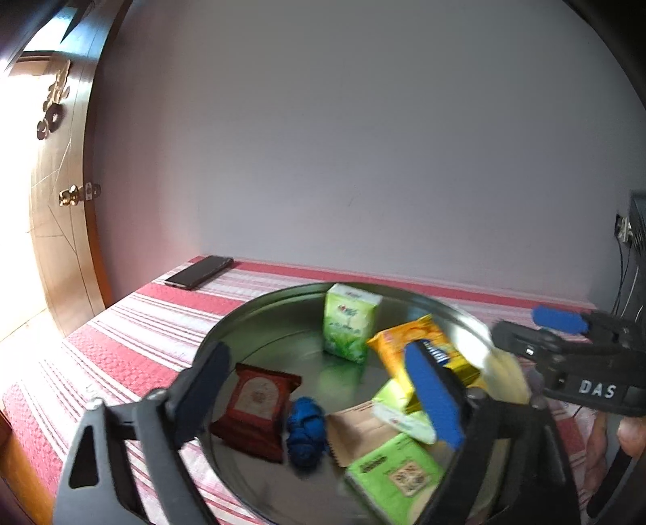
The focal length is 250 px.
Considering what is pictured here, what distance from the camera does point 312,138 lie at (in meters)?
0.430

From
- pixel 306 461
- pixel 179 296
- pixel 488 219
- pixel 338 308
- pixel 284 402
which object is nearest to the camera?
pixel 306 461

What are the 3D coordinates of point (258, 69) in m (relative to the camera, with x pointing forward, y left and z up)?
(0.380, 0.122, 0.440)

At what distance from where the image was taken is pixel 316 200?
0.475 m

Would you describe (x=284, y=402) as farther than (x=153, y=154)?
No

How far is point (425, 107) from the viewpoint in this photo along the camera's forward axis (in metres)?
0.367

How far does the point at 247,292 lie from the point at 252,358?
0.629 ft

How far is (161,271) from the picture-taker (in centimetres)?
60.0

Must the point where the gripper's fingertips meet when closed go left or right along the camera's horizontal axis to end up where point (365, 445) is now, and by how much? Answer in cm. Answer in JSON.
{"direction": "right", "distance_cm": 3.3}

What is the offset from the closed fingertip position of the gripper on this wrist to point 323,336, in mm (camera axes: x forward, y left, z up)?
(127, -8, -30)

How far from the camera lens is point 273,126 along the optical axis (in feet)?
1.408

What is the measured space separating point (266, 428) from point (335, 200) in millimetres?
420

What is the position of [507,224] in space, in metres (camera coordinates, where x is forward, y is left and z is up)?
(0.416, -0.421, 0.112)

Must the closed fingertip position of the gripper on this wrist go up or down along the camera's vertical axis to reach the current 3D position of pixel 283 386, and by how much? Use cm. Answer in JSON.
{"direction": "down", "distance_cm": 4.6}

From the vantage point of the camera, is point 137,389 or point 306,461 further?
point 137,389

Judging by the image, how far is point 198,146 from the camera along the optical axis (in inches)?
18.24

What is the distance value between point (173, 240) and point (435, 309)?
1.967 feet

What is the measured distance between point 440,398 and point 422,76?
1.780 ft

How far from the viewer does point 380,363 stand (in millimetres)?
246

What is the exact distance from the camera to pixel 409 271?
1.624ft

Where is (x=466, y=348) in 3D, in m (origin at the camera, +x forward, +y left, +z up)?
(0.201, -0.147, -0.071)

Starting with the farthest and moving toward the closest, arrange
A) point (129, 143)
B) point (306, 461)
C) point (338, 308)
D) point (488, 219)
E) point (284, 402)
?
point (129, 143) > point (488, 219) > point (338, 308) > point (284, 402) > point (306, 461)

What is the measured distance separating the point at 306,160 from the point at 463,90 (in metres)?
0.376

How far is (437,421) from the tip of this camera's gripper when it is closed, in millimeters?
77

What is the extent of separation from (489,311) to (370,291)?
0.267 meters

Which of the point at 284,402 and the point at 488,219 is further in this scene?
the point at 488,219

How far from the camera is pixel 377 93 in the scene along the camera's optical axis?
373 millimetres
